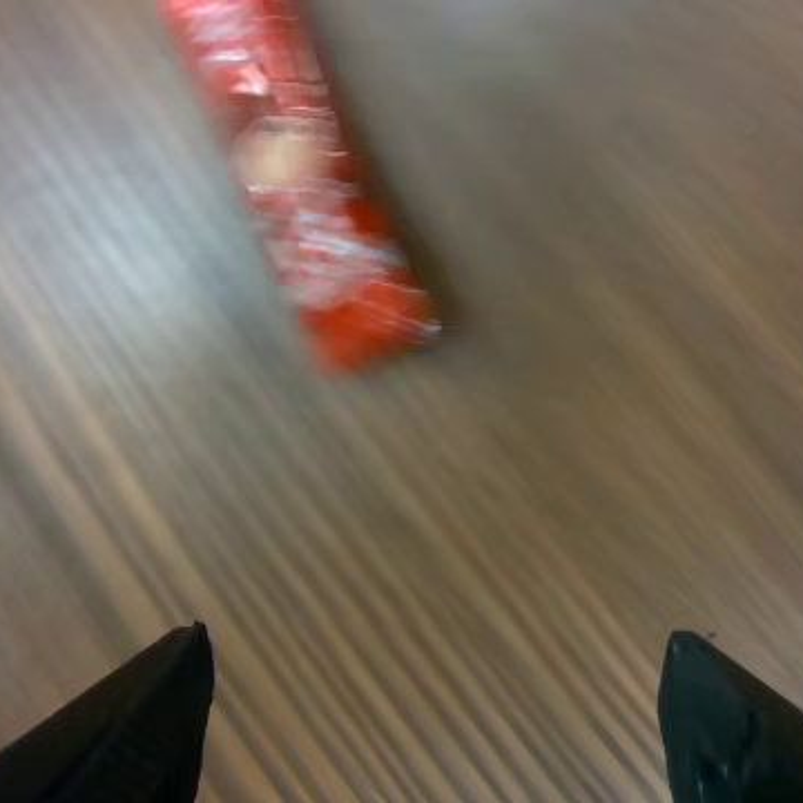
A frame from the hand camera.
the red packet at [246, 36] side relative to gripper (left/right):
left
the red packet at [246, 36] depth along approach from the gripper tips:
4.8 in
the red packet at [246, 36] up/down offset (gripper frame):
up 3.1 in
